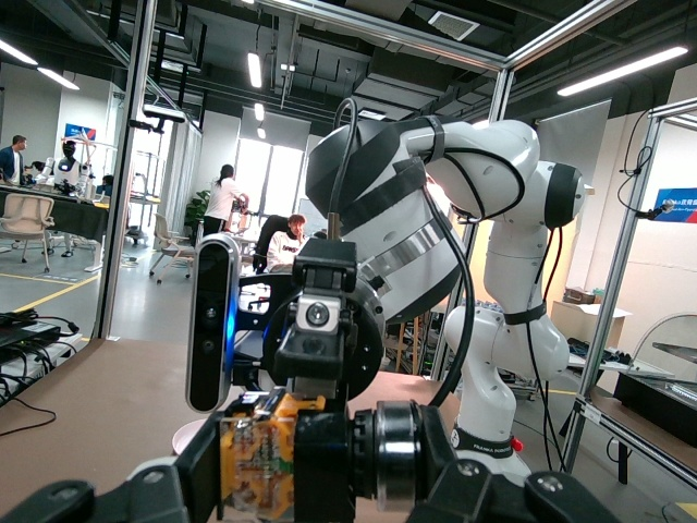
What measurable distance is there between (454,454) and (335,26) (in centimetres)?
152.7

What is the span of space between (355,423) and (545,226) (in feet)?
2.20

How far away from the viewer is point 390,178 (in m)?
0.39

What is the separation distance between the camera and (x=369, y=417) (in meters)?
0.14

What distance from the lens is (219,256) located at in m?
0.26

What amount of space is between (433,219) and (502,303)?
478 millimetres

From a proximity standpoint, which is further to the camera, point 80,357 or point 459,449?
point 80,357

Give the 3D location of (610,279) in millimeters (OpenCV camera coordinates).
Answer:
(1038, 54, 1682)

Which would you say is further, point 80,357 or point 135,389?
point 80,357

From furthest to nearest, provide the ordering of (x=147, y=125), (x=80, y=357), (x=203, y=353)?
(x=147, y=125) > (x=80, y=357) > (x=203, y=353)

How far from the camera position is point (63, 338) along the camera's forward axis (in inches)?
49.29

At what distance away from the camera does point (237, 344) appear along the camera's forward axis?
0.25 meters

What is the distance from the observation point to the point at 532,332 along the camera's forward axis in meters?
0.80

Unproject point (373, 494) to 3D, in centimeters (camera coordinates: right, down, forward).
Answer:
(0.7, 7.4, 13.6)

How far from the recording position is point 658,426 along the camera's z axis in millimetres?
1603

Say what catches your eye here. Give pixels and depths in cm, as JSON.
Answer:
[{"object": "switch", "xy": [256, 463], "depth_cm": 13.3}]

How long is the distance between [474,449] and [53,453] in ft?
2.68

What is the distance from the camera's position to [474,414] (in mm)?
874
